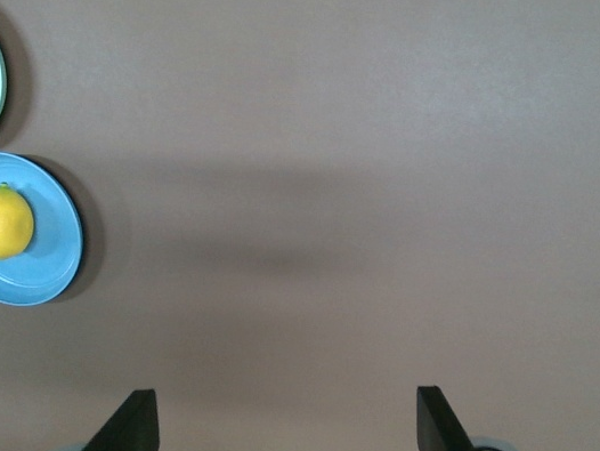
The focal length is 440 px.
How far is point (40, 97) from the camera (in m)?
0.53
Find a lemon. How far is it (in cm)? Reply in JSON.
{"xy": [1, 216], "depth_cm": 50.6}
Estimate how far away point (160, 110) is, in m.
0.51
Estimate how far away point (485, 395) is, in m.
0.54
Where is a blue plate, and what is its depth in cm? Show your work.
Position in the image: (32, 276)
Opposite edges: (15, 155), (15, 304)
Apparent size = 304 − 155 = 149 px
Real size ≈ 19.5 cm
Distance from the camera = focal length × real size ÷ apparent size = 440 × 19.5 ÷ 149 = 57.6 cm
